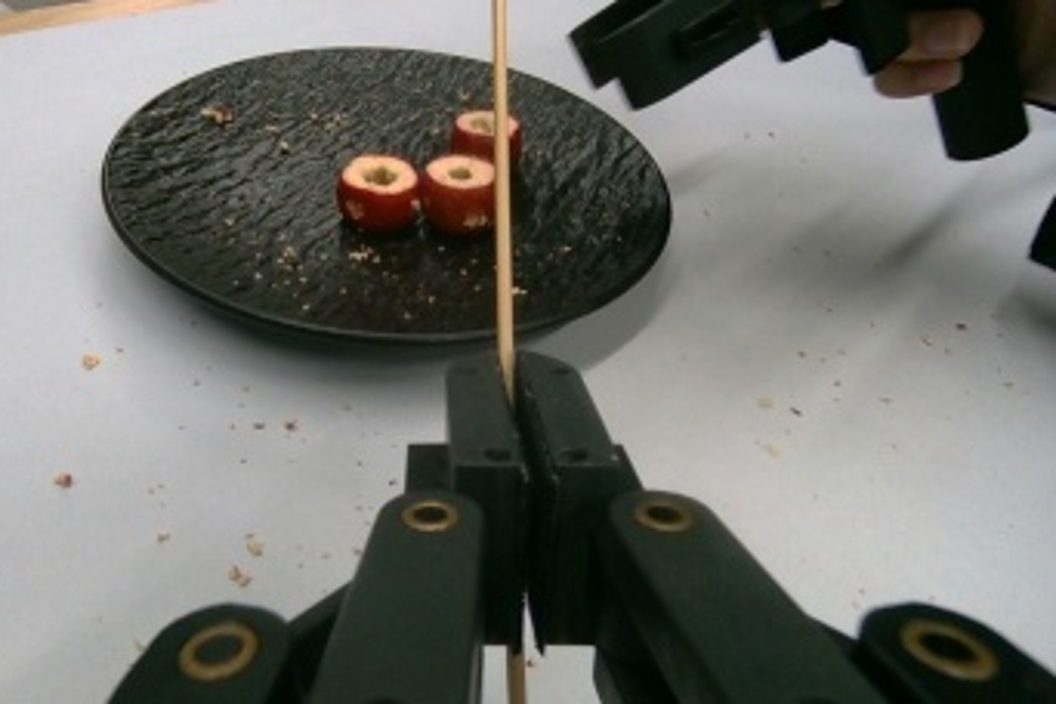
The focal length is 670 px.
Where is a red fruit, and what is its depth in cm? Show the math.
Location: (378, 177)
Opposite edges: (338, 192), (418, 192)
Size in the image = 418 - 338 = 80 px
Real size ≈ 2.8 cm
Depth = focal length × real size / size in the image = 670 × 2.8 / 80 = 23.4 cm
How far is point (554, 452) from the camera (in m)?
0.079
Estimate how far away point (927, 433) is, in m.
0.209
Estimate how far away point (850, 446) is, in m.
0.202
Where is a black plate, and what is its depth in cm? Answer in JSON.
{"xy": [217, 189], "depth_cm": 24.6}
